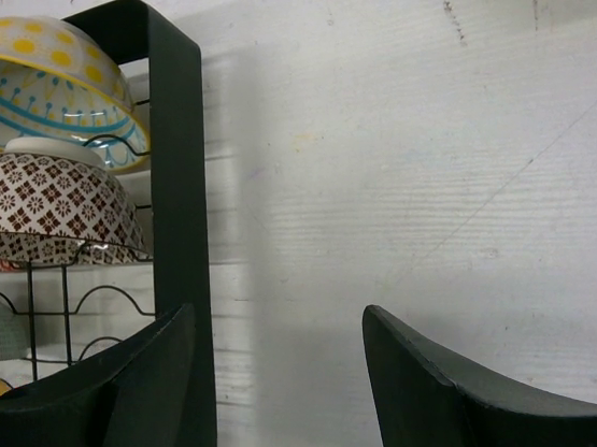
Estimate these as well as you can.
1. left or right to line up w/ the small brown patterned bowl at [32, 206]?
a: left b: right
a
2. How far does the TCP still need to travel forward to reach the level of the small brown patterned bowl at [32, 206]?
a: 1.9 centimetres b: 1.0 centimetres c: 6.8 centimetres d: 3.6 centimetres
c
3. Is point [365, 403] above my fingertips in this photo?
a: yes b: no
b
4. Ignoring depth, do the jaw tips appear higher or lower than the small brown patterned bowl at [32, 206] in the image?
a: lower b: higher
a
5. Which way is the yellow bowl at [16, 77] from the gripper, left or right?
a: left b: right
a
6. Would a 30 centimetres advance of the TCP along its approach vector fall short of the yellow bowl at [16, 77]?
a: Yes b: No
b
